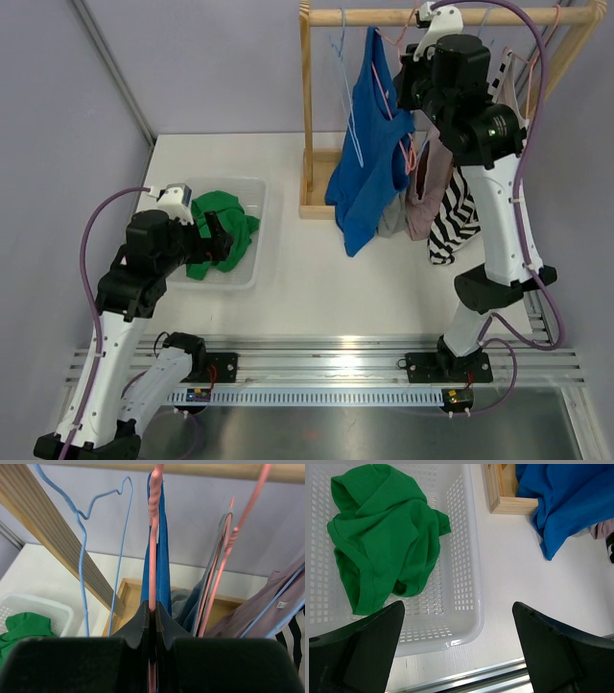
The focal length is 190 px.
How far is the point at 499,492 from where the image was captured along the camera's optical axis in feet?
1.329

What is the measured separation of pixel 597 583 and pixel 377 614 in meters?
0.589

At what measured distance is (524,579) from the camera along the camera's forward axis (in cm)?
45.0

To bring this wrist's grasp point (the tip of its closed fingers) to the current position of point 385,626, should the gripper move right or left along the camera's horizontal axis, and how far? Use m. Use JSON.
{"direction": "left", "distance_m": 0.043}

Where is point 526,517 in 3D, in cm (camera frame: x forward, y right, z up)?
(47.9, 16.7, 16.3)

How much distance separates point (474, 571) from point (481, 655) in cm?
19.7

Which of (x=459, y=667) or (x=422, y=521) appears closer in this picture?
(x=422, y=521)

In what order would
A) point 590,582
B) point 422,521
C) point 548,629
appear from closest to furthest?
1. point 548,629
2. point 422,521
3. point 590,582

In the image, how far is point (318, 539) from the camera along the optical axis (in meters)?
0.283

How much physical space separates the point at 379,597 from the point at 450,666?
19.5 centimetres

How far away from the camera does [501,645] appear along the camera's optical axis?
0.410 metres

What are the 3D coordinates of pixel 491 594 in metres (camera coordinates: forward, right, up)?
(0.421, 0.067, -0.032)

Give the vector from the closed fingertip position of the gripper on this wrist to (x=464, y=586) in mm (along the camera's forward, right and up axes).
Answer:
(180, 6, 8)

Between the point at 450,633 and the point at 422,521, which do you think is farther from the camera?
the point at 422,521

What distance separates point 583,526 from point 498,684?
40.6 centimetres

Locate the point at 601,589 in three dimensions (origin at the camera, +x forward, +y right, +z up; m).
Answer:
(0.514, 0.388, -0.025)

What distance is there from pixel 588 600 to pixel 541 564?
6.73 inches

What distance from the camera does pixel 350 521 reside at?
27.9 cm

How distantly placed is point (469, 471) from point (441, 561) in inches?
7.02

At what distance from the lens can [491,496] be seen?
440mm

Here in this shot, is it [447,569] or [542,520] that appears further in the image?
[542,520]

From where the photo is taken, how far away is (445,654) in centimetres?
37.3

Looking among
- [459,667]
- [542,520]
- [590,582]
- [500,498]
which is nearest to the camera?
[459,667]

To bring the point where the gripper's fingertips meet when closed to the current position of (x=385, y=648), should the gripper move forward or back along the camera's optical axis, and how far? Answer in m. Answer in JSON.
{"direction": "back", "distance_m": 0.041}

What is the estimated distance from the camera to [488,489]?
0.447 meters

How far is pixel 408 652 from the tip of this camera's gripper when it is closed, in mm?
153

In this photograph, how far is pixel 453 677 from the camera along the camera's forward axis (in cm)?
37.3
